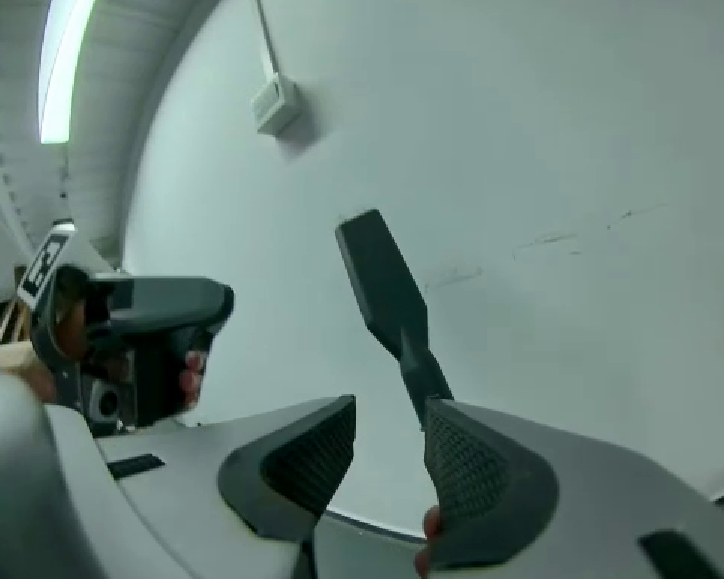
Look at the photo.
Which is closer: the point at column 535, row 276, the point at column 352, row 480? The point at column 535, row 276.
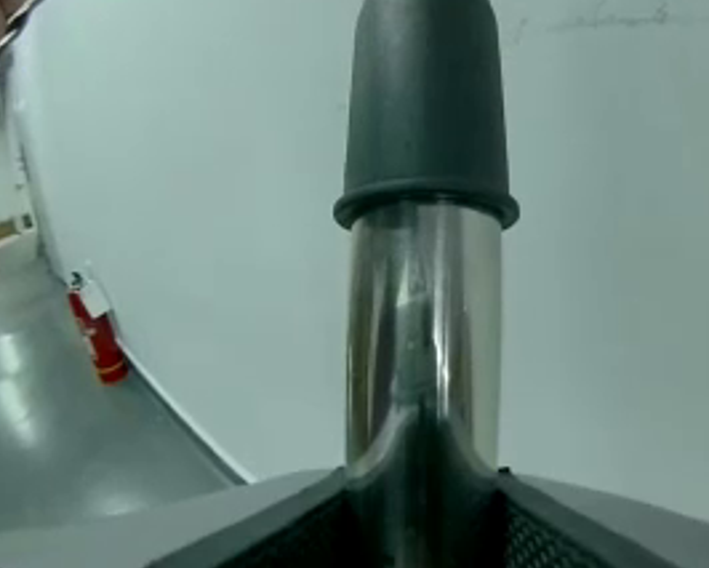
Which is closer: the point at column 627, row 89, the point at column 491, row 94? The point at column 491, row 94.
